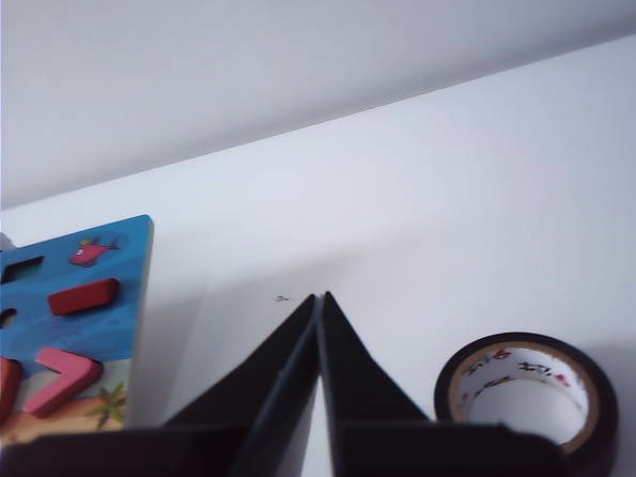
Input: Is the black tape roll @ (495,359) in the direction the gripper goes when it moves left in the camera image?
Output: No
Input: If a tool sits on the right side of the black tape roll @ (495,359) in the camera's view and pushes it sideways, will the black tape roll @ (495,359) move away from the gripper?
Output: No
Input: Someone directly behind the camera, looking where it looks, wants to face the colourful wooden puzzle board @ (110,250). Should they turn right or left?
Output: Left
